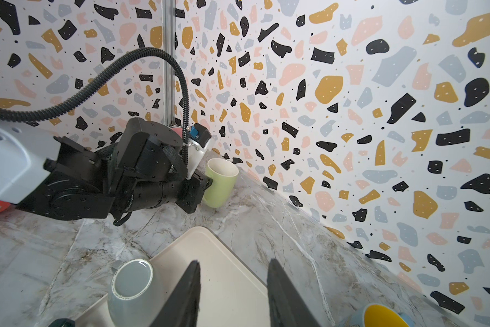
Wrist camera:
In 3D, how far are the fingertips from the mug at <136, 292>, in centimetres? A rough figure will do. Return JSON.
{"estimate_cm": 24}
